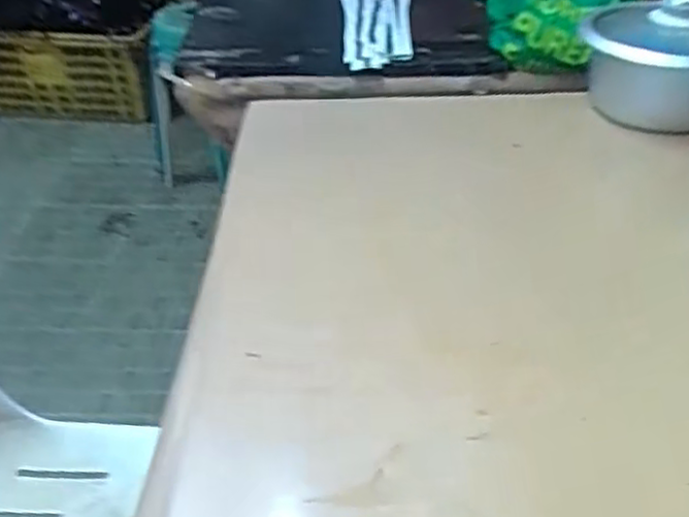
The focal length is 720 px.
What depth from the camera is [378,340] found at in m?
0.527

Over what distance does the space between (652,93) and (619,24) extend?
4.42 inches

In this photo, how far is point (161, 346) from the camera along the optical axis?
1785 mm

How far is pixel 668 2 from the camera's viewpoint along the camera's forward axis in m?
0.890

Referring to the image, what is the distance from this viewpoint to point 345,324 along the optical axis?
1.780 feet

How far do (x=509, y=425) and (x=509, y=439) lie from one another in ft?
0.038

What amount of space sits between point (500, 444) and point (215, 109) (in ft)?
2.886

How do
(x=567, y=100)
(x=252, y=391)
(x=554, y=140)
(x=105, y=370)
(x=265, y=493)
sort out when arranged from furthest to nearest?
(x=105, y=370), (x=567, y=100), (x=554, y=140), (x=252, y=391), (x=265, y=493)

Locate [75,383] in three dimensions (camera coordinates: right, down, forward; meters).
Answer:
(-0.636, 0.304, 1.757)

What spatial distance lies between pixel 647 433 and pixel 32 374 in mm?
1676

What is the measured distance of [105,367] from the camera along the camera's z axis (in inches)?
69.77

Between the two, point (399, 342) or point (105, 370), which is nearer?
point (399, 342)

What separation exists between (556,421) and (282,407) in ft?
0.629

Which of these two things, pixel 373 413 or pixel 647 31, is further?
pixel 647 31

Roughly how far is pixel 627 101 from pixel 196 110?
0.678 m

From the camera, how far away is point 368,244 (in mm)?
953

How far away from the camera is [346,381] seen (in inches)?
19.81

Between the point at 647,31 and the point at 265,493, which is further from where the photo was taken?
the point at 647,31

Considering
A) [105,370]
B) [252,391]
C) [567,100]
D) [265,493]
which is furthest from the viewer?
[105,370]

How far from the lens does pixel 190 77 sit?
1163 millimetres

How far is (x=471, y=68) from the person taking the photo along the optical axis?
3.876 feet

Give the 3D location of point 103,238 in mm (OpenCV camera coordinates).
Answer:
(-702, -47, 2216)

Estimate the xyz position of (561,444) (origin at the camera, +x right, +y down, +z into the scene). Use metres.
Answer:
(0.146, 0.124, 0.460)
